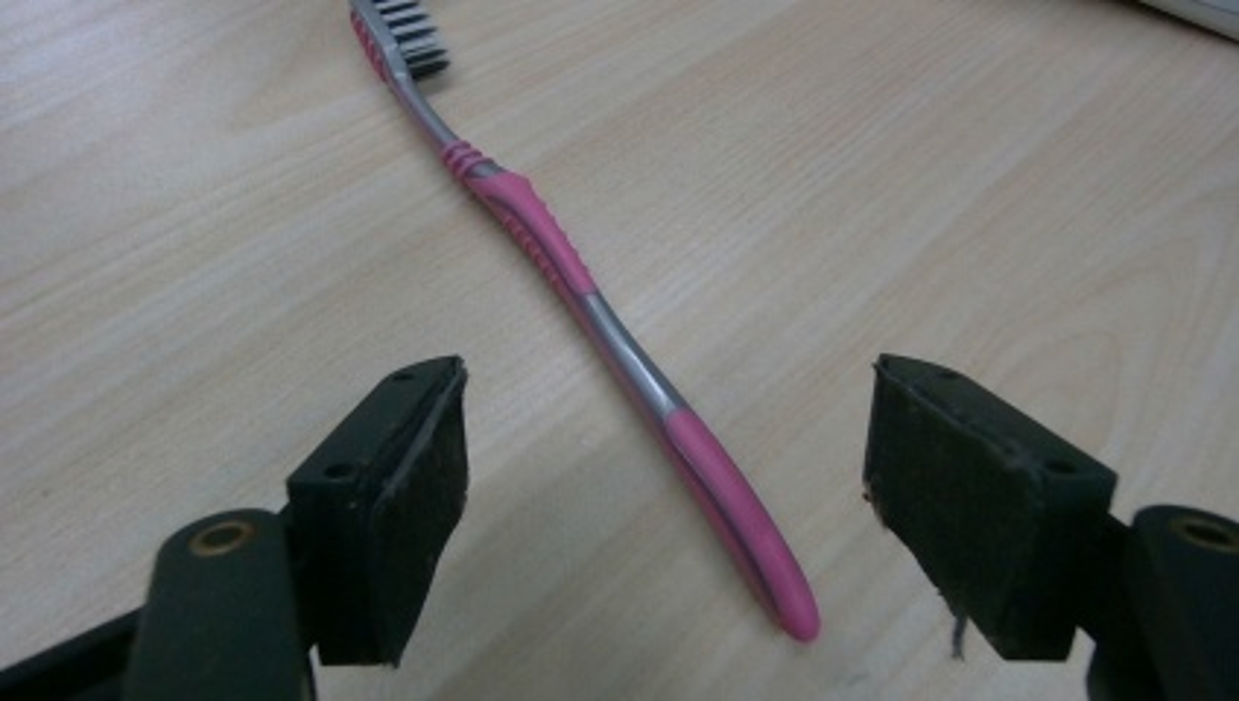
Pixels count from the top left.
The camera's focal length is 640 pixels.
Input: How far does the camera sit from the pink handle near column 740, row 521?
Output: Relative to the camera, the pink handle near column 740, row 521 sits at a depth of 12.2 cm.
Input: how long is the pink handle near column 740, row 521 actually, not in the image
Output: The length of the pink handle near column 740, row 521 is about 5.0 cm.
